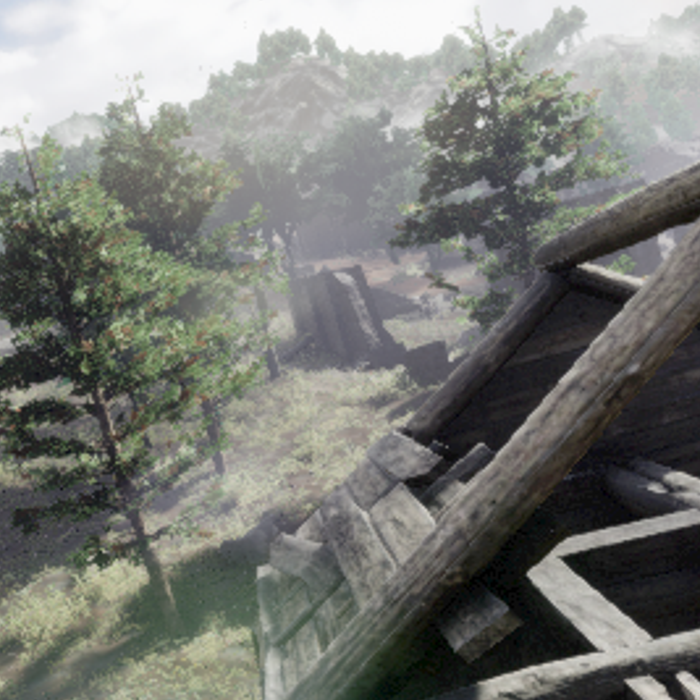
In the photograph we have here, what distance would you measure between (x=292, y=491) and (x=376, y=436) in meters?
4.89

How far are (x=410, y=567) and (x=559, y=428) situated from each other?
1.39m

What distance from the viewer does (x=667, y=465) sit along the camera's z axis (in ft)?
36.1

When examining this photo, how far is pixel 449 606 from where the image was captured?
595cm

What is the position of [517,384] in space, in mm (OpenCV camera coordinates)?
(2001, 461, 10879)

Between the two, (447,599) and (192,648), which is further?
(192,648)

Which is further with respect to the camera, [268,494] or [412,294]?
[412,294]

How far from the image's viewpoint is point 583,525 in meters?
10.8

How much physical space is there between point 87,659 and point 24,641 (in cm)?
174

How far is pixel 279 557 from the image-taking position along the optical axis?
9.39 metres

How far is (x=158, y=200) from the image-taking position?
25.7 m

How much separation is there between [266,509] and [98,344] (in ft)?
32.7

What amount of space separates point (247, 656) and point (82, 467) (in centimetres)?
493

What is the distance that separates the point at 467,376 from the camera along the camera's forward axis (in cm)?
1063

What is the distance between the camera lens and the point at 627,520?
10.9m

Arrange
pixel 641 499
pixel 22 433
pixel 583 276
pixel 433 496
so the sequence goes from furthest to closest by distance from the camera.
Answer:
pixel 22 433
pixel 583 276
pixel 641 499
pixel 433 496

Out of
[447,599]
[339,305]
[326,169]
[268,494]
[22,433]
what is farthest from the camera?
[326,169]

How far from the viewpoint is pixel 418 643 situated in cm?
591

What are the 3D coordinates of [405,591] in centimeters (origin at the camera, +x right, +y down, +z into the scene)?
(34, 168, 583)

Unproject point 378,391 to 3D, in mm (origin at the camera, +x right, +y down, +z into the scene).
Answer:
(838, 1642, 31505)

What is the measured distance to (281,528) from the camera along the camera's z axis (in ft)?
69.0

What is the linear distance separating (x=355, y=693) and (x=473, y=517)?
1458 millimetres

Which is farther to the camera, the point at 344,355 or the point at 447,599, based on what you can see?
the point at 344,355
